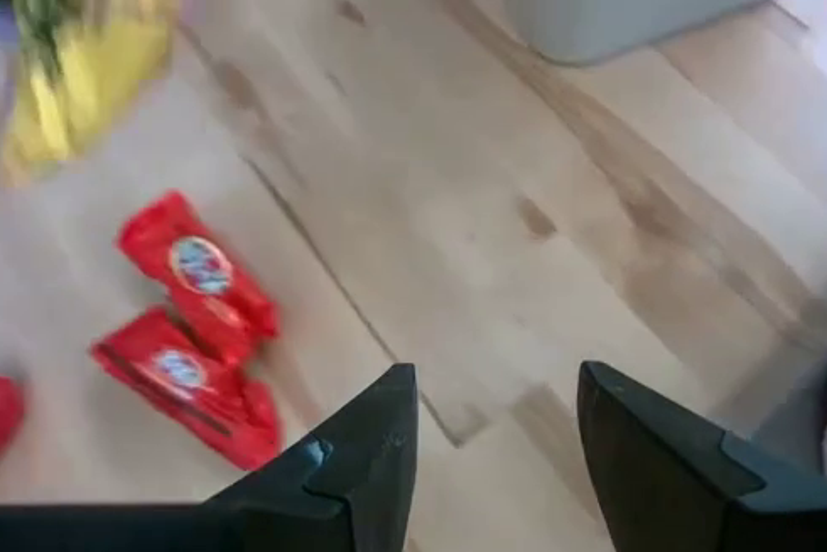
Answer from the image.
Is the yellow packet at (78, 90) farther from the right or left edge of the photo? right
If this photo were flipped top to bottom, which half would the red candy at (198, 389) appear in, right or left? left
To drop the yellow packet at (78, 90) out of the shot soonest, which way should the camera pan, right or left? right
